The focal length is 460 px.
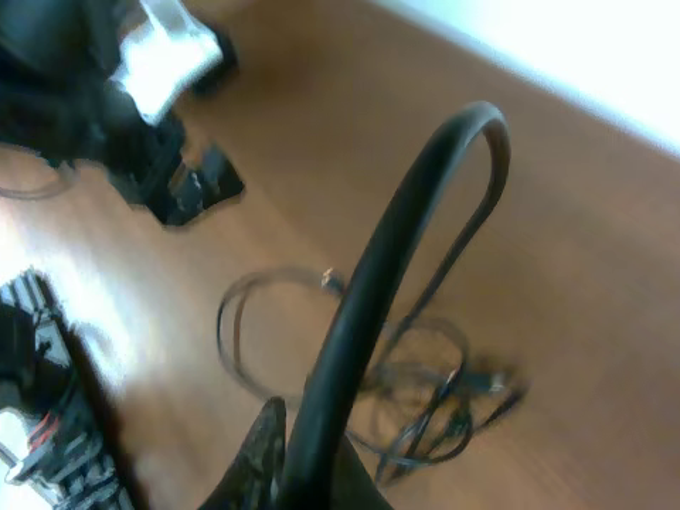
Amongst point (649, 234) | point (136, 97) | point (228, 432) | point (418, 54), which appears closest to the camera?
point (136, 97)

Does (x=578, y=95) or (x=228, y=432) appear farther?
(x=578, y=95)

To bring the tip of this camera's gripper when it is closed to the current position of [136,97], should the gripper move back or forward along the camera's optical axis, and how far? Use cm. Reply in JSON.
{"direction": "forward", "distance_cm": 20.8}

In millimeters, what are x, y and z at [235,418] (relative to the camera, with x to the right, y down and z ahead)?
(-111, 174, 481)

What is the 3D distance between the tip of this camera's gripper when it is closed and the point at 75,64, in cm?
22.2

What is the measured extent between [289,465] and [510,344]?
47.0cm

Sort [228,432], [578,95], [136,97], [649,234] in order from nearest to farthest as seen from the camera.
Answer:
[136,97] → [228,432] → [649,234] → [578,95]

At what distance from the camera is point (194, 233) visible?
62.2 centimetres

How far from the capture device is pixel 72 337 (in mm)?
556

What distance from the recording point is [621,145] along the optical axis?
2.025 feet

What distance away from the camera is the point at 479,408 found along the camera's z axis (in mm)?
462

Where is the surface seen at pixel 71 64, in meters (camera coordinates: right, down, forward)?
(-0.135, -0.096, 0.221)

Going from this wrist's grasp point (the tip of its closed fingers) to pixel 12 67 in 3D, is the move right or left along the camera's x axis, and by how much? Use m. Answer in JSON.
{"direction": "left", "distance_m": 0.154}

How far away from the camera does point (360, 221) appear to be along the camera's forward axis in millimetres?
600

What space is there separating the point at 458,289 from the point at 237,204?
319 millimetres

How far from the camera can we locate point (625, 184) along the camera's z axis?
0.58 m

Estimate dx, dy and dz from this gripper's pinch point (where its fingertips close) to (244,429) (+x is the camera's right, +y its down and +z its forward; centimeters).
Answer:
(-9.3, 14.8, 38.0)

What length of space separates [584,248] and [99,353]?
584 millimetres

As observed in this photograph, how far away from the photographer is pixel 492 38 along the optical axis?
730mm

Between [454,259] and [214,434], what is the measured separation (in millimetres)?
331

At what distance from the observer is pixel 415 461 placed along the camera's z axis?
0.44 meters

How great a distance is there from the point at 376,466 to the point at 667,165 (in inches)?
19.86

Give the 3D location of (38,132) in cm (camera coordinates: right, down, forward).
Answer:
(-16.4, -6.7, 23.7)

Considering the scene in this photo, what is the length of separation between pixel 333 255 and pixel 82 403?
331 millimetres

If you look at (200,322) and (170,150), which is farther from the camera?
(200,322)

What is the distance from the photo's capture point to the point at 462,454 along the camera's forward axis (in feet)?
1.45

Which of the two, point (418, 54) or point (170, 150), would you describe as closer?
point (170, 150)
